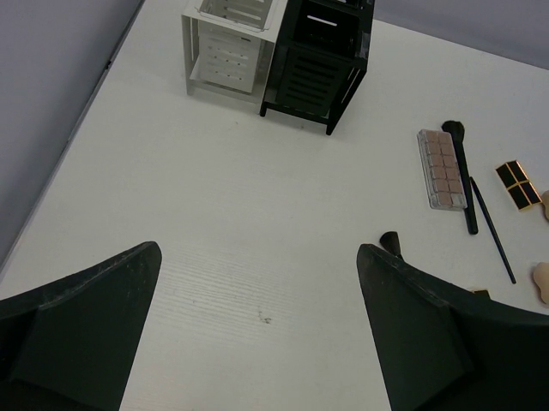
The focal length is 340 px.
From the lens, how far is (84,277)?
98 mm

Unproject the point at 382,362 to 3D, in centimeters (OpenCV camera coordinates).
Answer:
(3.9, 5.4, 11.8)

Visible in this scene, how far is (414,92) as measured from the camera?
552mm

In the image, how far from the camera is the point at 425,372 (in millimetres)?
86

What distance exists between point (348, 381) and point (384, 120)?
37.3 centimetres

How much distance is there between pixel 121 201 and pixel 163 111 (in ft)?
0.467

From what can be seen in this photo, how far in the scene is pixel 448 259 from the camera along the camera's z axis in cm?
44.3

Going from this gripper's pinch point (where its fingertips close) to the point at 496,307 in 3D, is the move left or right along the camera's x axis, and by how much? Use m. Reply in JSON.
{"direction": "right", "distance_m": 0.057}

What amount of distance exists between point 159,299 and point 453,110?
53.2cm

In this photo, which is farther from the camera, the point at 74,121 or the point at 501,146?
the point at 501,146

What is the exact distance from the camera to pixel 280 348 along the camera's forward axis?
0.368 m

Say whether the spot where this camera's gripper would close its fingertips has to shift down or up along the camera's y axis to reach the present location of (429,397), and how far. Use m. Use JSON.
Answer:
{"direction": "down", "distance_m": 0.030}

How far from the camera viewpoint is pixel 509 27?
611 millimetres

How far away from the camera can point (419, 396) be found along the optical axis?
0.090 meters

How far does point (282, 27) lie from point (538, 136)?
18.89 inches

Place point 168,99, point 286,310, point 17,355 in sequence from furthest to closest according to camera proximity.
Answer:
point 168,99, point 286,310, point 17,355

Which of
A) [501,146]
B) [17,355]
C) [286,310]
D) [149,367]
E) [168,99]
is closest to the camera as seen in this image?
[17,355]

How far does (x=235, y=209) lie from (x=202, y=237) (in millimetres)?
55

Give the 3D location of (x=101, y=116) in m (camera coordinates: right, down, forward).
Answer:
(-0.227, -0.127, 0.444)

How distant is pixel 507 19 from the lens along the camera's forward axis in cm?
59.9

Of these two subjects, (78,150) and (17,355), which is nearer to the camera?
(17,355)

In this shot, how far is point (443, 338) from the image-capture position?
0.252 ft

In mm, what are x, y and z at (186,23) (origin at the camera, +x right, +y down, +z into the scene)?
(-95, -209, 371)

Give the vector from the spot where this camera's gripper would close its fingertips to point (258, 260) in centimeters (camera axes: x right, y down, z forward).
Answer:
(-1.0, 4.3, 25.3)

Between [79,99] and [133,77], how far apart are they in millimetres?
79

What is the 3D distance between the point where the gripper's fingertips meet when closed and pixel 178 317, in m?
0.256

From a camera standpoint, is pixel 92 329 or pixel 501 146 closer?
pixel 92 329
